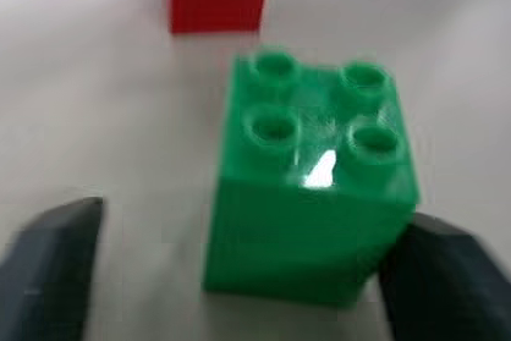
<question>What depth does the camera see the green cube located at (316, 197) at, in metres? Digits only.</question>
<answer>0.078</answer>
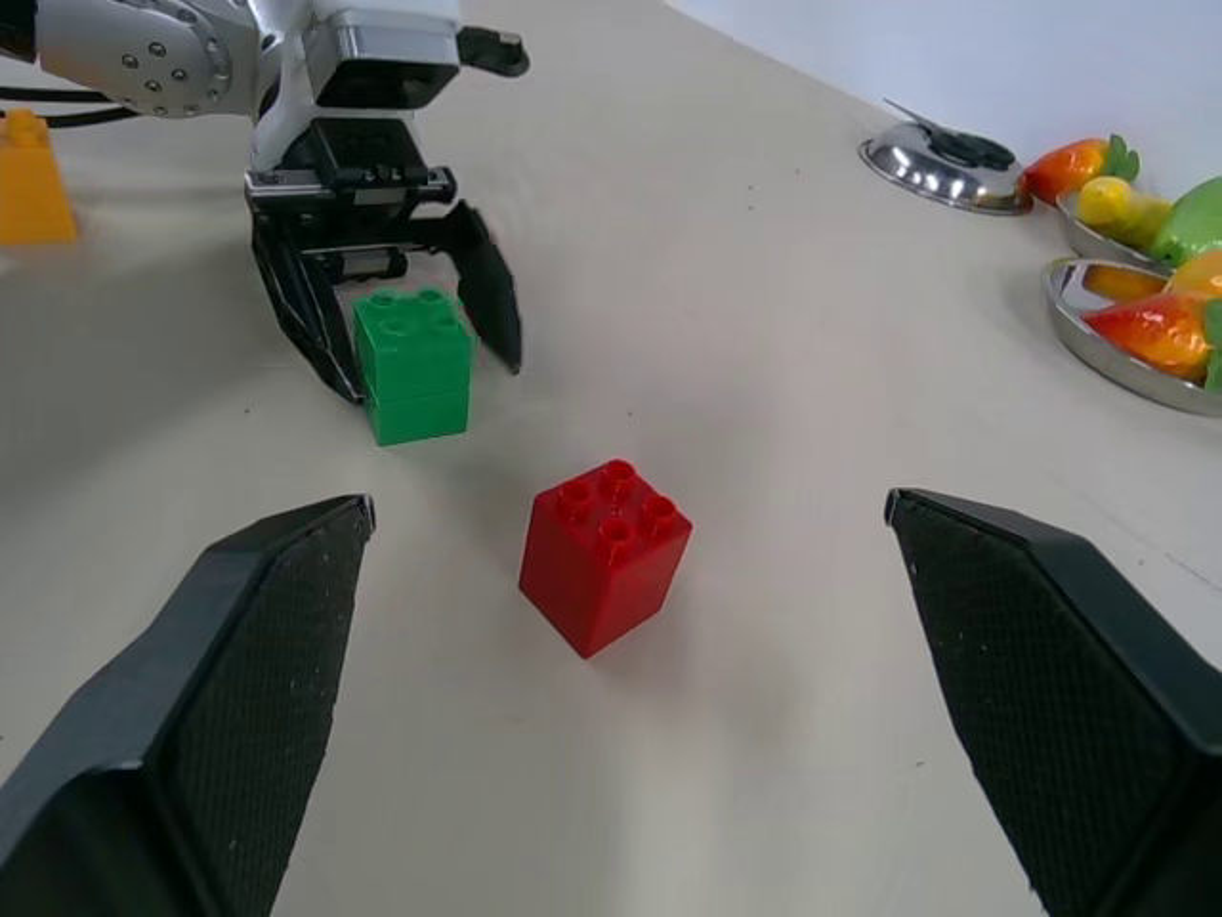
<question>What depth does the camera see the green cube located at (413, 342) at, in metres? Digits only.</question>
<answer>0.233</answer>
